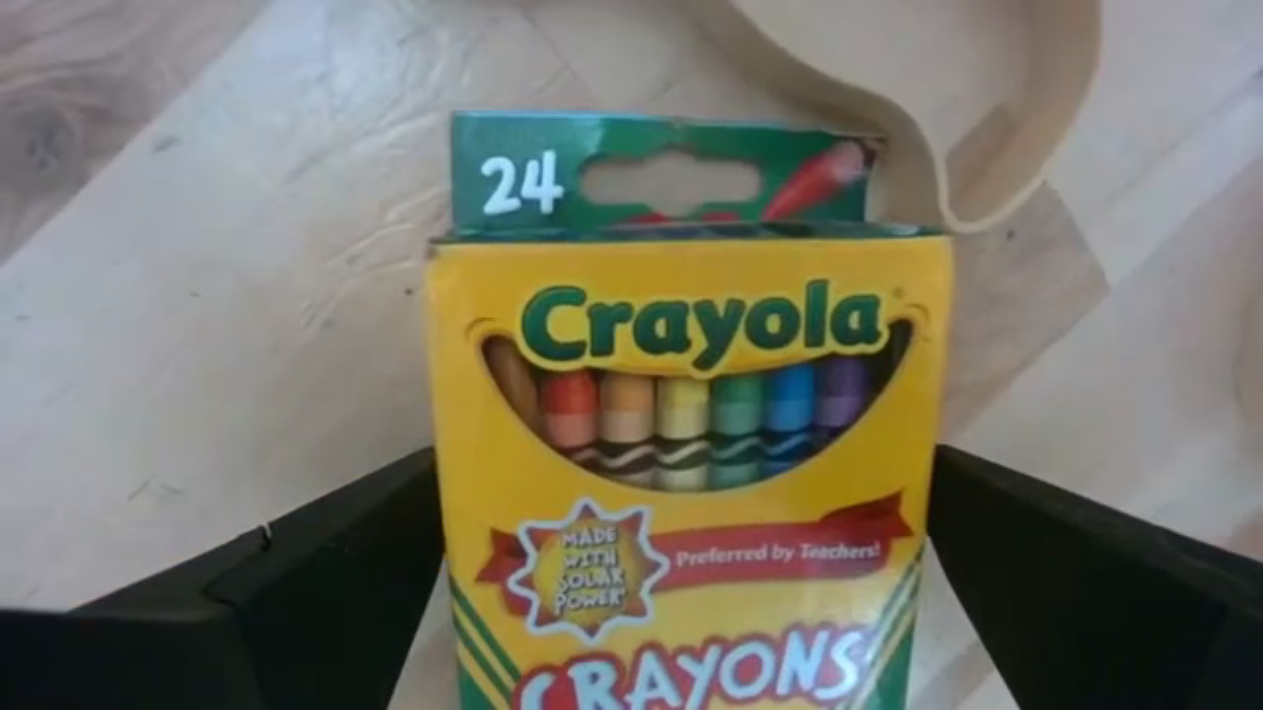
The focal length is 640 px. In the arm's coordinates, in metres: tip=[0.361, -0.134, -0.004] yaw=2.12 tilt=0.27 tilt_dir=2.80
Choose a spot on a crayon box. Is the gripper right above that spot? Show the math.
Crayon box: at (685, 361)
Where the gripper would land: (695, 472)
Error right in the image ≈ -0.009 m
Error up in the image ≈ 0.023 m
Image right, in the arm's axes = (cos(yaw), sin(yaw)) = (cos(2.12), sin(2.12)) = (-0.522, 0.853)
Image up, in the arm's axes = (-sin(yaw), cos(yaw)) = (-0.853, -0.522)
Move = error right × image right + error up × image up = -0.009 × (-0.522, 0.853) + 0.023 × (-0.853, -0.522) = (-0.015, -0.020) m
Goal = tip + move = (0.361, -0.134) + (-0.015, -0.020) = (0.346, -0.154) m
Distance to move = √((-0.015)² + (-0.020)²) = 0.025 m
Lined up (within 0.02 m)? 0.025 ≥ 0.02, so no
